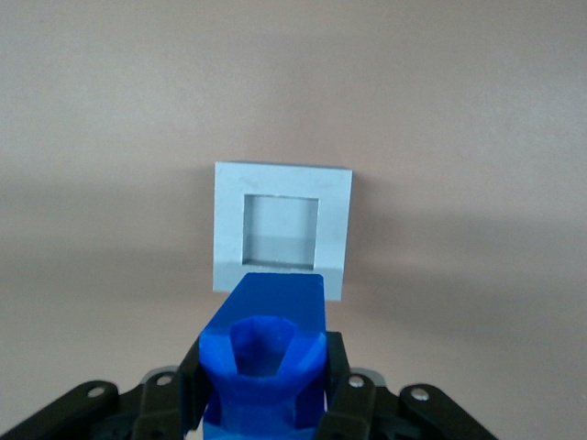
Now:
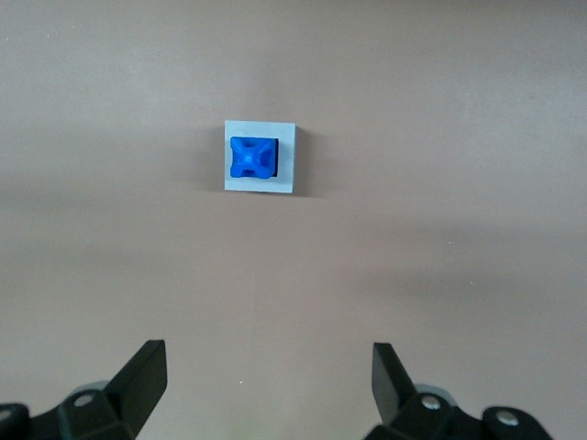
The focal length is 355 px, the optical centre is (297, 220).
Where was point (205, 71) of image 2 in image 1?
[187, 68]
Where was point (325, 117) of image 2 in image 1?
[393, 150]
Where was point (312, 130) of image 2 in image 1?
[370, 172]
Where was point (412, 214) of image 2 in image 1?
[535, 315]
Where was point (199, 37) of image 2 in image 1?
[176, 9]
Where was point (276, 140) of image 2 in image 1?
[314, 202]
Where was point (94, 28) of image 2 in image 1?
out of view
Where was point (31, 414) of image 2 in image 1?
on the gripper
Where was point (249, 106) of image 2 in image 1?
[262, 130]
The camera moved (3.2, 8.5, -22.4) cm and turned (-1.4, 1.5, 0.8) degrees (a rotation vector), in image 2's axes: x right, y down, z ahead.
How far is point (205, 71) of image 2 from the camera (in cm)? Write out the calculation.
Match in image 1: (187, 68)
Lens distortion: small
Corrected for the turn = (187, 68) rotated by (1.4, -1.5, -0.8) degrees = (173, 58)
Parallax in x = 173 - 205 = -32 px
Pixels from centre = 173 - 297 = -124 px
Depth = (focal length * move right - pixels from centre * move ahead) / parallax = (355 * 3.2 - (-124) * (-22.4)) / (-32) = (1136 - 2777.6) / (-32) = -1641.6 / (-32) = 51.3 cm
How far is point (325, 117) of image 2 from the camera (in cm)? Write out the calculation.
Match in image 1: (393, 150)
Lens distortion: small
Corrected for the turn = (393, 150) rotated by (1.4, -1.5, -0.8) degrees = (383, 140)
Parallax in x = 383 - 325 = 58 px
Pixels from centre = 383 - 297 = 86 px
Depth = (focal length * move right - pixels from centre * move ahead) / parallax = (355 * 3.2 - 86 * (-22.4)) / 58 = (1136 - (-1926.4)) / 58 = 3062.4 / 58 = 52.8 cm
